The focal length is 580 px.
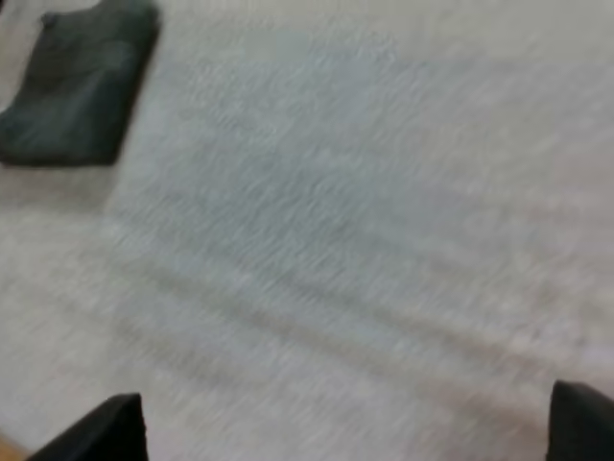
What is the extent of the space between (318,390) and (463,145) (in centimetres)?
18.3

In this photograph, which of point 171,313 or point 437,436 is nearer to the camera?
point 437,436

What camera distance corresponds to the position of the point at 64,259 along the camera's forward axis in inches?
19.35

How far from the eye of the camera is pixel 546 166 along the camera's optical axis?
35.4cm

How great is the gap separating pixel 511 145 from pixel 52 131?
1.282 ft

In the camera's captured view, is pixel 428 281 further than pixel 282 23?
No

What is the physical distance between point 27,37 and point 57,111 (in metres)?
0.149

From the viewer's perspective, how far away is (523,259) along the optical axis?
1.124 ft

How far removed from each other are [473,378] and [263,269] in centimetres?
16.0

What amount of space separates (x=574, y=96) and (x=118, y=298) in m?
0.352

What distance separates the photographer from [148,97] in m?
0.515

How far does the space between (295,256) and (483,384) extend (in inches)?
5.83

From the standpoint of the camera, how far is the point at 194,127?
0.482 meters

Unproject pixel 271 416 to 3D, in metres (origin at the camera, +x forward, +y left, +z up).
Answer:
(0.376, 0.027, -0.113)

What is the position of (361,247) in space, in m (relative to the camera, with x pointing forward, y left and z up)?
(0.387, -0.031, -0.005)

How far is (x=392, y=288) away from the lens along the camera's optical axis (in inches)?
14.55

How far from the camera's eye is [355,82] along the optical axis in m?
0.431

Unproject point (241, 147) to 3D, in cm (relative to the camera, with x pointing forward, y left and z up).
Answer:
(45.6, 5.7, 7.2)

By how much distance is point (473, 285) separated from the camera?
0.350 meters

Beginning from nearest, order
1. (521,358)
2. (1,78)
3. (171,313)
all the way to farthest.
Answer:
(521,358), (171,313), (1,78)

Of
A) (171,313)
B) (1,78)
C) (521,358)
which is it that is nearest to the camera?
(521,358)

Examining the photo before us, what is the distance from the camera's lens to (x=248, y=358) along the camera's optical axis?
1.297 feet

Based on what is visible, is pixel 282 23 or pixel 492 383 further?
pixel 282 23
